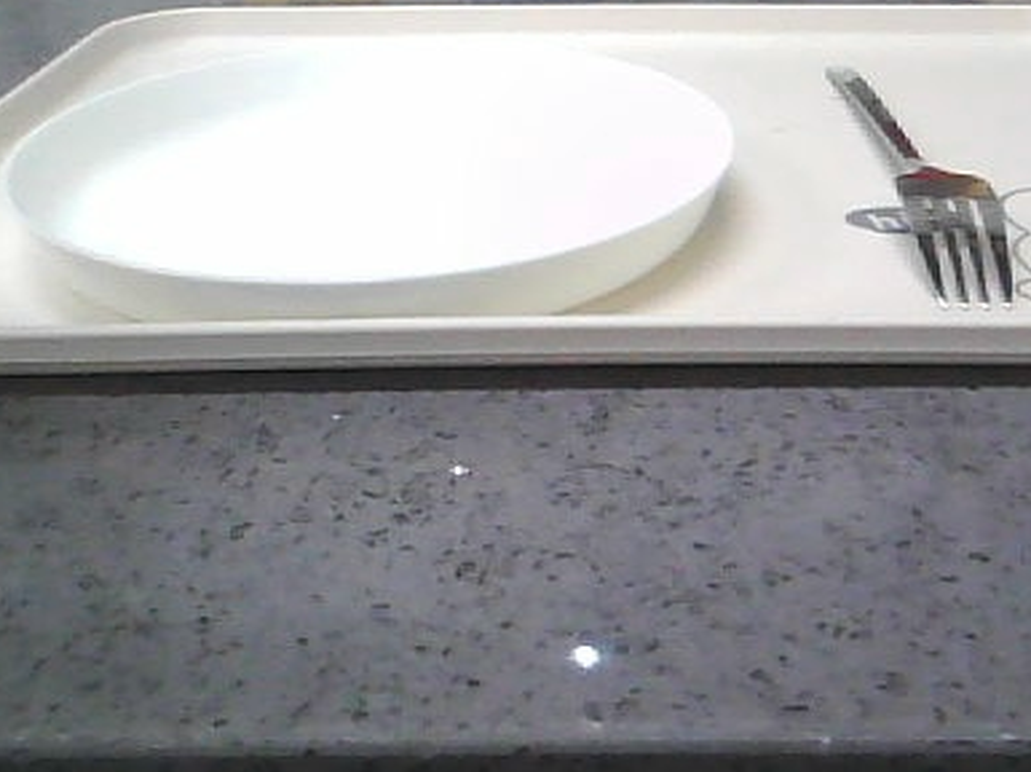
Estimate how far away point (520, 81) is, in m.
0.425
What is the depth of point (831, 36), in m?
0.505
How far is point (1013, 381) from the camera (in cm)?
27.5
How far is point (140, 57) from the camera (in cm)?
48.9
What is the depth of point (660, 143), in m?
0.388
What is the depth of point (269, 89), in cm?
41.3
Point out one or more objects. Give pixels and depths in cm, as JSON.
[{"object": "white round plate", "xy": [132, 191], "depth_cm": 36.2}]
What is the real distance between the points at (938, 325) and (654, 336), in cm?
5.7
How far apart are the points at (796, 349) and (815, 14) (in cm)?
26.6
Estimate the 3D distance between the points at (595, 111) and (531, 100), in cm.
2.4
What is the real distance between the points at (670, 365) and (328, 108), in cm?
19.2
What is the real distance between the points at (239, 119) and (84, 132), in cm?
5.3
